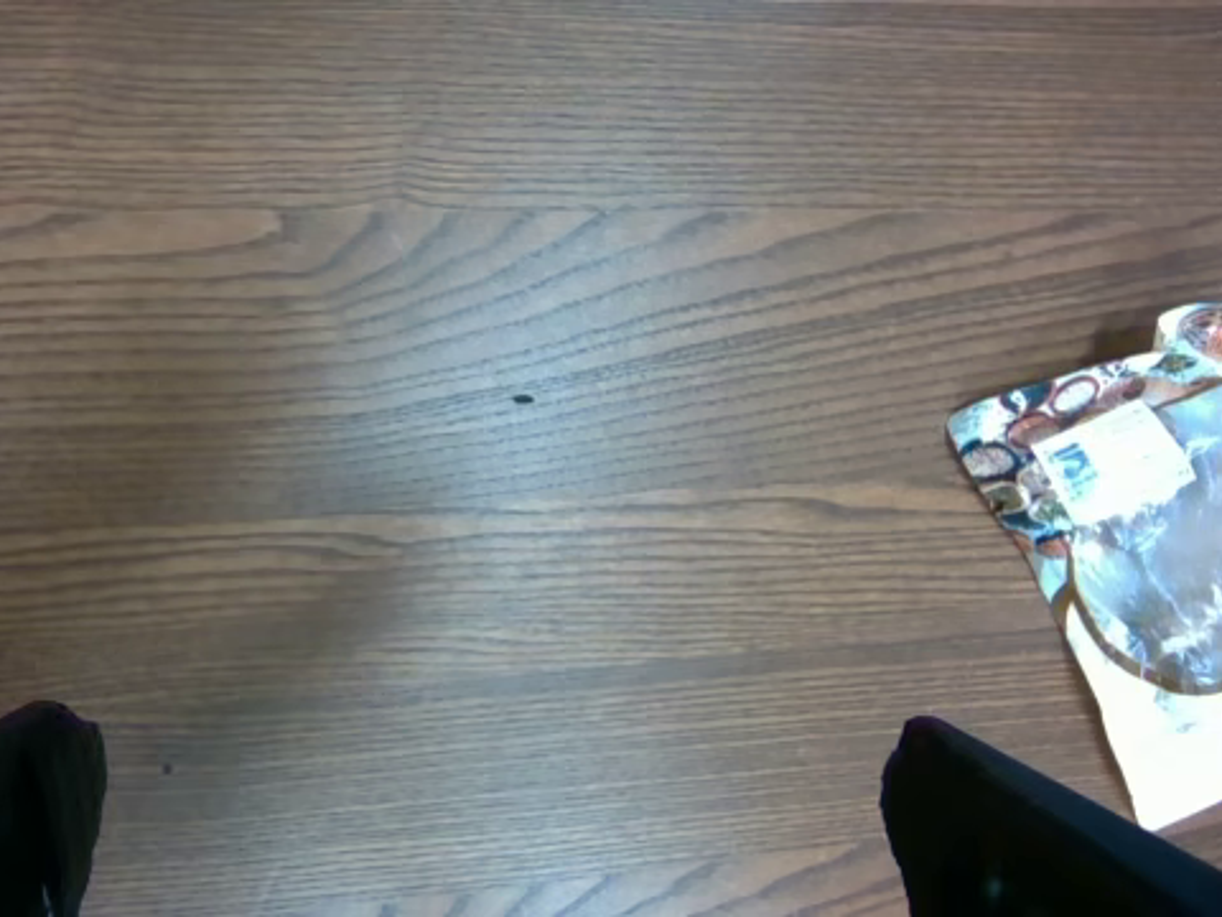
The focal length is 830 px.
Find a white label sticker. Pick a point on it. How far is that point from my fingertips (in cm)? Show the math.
Where the fingertips would meet: at (480, 754), depth ~ 9.5 cm
White label sticker: at (1113, 459), depth ~ 35.1 cm
Ahead = object depth - fingertip depth = 35.1 - 9.5 = 25.6 cm
Right of the fingertips ~ 26.9 cm
Down from the fingertips ~ -3.4 cm
Straight-line distance = sqrt(ahead**2 + right**2 + down**2) = sqrt(25.6**2 + 26.9**2 + (-3.4)**2) = 37.3 cm
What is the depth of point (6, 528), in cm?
31.5
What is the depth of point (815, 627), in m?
0.367
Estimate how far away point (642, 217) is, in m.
0.350
